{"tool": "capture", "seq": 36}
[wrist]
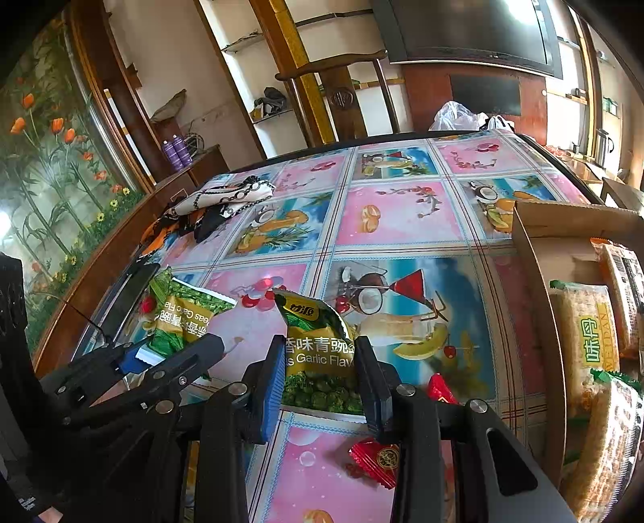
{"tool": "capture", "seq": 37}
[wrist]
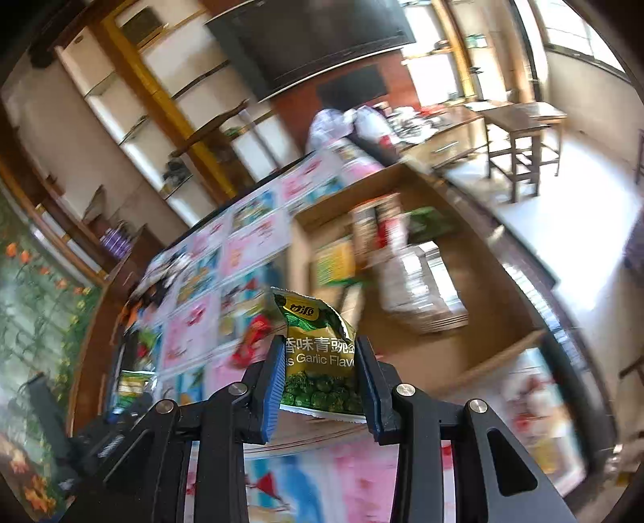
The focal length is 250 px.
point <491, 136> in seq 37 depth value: 106.8 cm
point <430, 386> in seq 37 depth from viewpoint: 18.0 cm
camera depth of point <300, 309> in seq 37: 11.9 cm
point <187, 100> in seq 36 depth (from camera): 118.8 cm
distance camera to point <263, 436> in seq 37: 6.4 cm
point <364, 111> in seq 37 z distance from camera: 114.7 cm
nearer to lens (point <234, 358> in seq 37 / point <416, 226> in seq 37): Point <416, 226> in seq 37
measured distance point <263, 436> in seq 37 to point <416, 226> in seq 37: 25.4 cm
